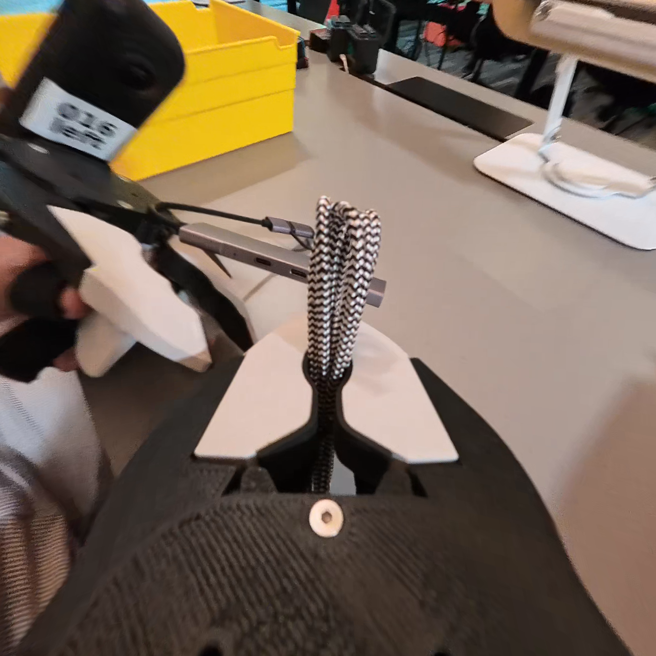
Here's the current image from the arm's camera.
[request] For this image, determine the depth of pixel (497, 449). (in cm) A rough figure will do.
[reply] 7
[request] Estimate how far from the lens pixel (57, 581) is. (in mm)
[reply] 198
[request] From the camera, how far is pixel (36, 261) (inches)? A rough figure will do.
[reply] 5
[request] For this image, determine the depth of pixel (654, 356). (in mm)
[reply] 221
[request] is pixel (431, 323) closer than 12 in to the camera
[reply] Yes.
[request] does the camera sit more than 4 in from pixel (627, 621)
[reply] Yes.
